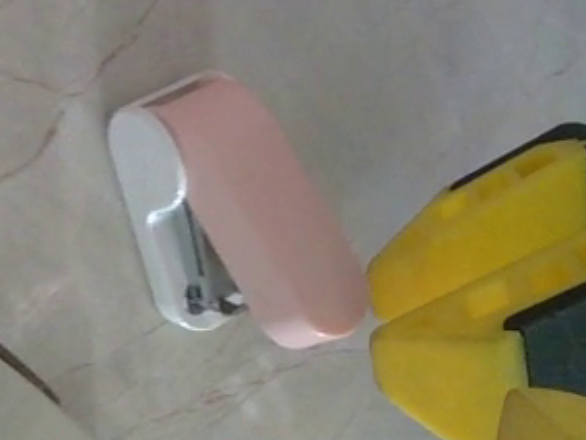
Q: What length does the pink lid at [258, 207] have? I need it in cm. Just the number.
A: 6.2
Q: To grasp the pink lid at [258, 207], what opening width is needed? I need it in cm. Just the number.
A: 2.6
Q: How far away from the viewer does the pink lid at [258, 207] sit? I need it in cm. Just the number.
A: 17.6
